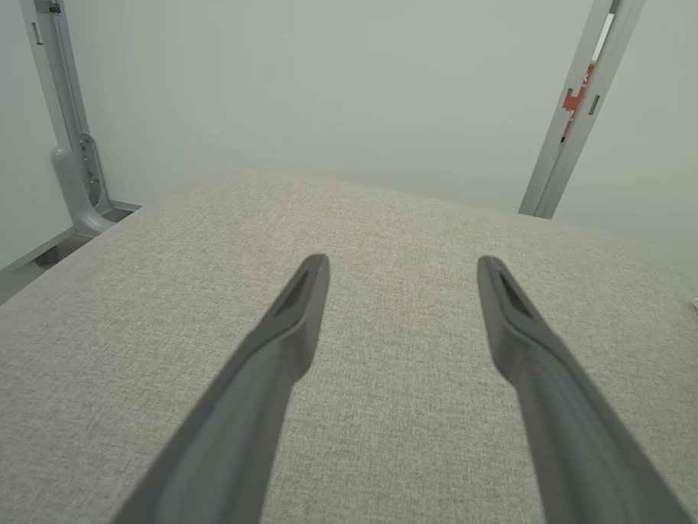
please estimate depth for the spot at (76, 8)
Answer:
approx. 735 mm
the spot at (455, 387) further from lens than the spot at (335, 157)
Answer:
no
How much greater is the camera distance to the spot at (561, 213) than to the spot at (152, 390)?
Answer:
approx. 519 mm
Now determine: the spot at (213, 102) or the spot at (656, 135), which is farther from the camera?
Answer:
the spot at (213, 102)
The spot at (152, 390) to the spot at (561, 213), how far?
Answer:
approx. 782 mm
